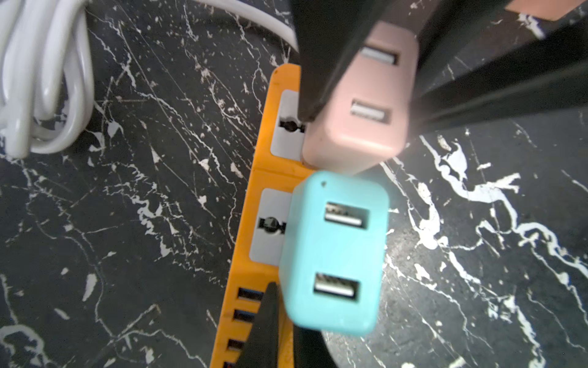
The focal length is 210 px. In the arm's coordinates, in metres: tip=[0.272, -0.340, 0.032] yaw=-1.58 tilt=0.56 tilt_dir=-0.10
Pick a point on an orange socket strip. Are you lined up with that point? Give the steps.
Orange socket strip: at (276, 173)
Spot straight below the gripper: (286, 280)
Error right in the image ≈ -0.005 m
Error up in the image ≈ 0.053 m
Image right, in the arm's axes = (cos(yaw), sin(yaw)) = (cos(-1.58), sin(-1.58)) = (-0.009, -1.000)
Image up, in the arm's axes = (-sin(yaw), cos(yaw)) = (1.000, -0.009)
Move = error right * image right + error up * image up = -0.005 * (-0.009, -1.000) + 0.053 * (1.000, -0.009) = (0.053, 0.005) m
Target = tip + move = (0.272, -0.340) + (0.053, 0.005) = (0.325, -0.335) m
Distance to move = sqrt(0.053^2 + 0.005^2) = 0.053 m
Lined up (within 0.02 m)? 0.053 >= 0.02, so no
